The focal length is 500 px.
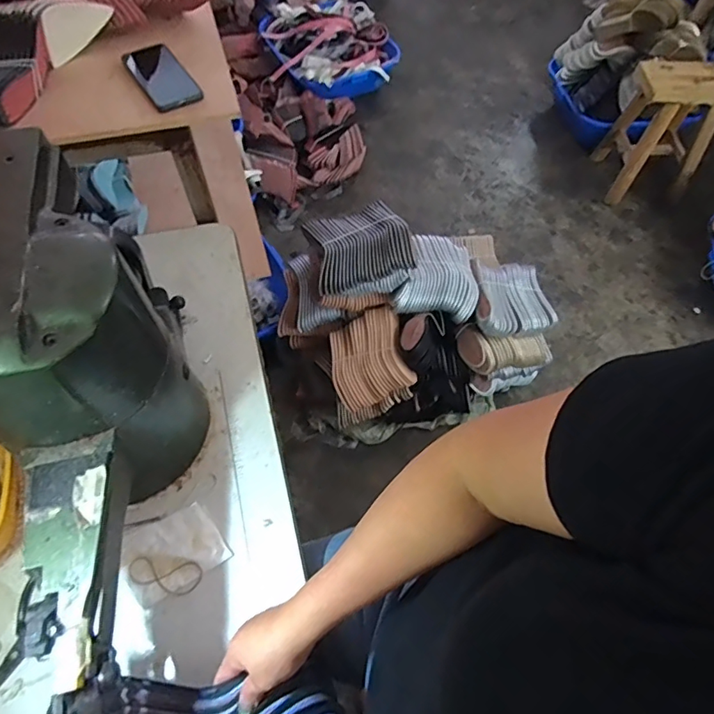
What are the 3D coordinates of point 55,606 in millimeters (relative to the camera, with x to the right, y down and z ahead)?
(-260, 216, 430)

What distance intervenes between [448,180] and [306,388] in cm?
113.8

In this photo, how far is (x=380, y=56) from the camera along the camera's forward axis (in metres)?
2.236

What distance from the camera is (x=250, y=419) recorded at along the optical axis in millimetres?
728

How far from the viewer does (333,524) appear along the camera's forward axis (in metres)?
1.376

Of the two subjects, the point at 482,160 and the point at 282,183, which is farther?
the point at 482,160

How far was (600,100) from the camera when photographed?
2018 mm

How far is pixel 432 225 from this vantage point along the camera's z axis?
6.203ft

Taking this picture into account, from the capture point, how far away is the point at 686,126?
194.7cm

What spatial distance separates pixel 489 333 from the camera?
1364 millimetres

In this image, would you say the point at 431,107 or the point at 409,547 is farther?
the point at 431,107

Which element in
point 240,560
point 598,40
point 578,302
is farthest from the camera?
point 598,40

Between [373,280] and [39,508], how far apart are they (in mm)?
891

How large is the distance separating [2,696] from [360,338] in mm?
993

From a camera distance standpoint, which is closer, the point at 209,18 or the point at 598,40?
the point at 209,18

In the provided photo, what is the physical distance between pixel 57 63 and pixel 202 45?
238 millimetres

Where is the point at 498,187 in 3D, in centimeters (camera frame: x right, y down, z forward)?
(58.4, -70.1, 206.5)

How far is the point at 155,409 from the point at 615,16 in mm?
2220

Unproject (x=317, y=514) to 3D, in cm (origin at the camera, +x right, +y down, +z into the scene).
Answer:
(-10.9, 43.6, 137.9)

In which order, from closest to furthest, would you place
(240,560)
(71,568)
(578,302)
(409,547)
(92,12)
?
(409,547) < (71,568) < (240,560) < (92,12) < (578,302)

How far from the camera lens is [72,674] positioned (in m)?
0.408

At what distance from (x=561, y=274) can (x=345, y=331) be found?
978mm

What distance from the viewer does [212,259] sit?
34.97 inches
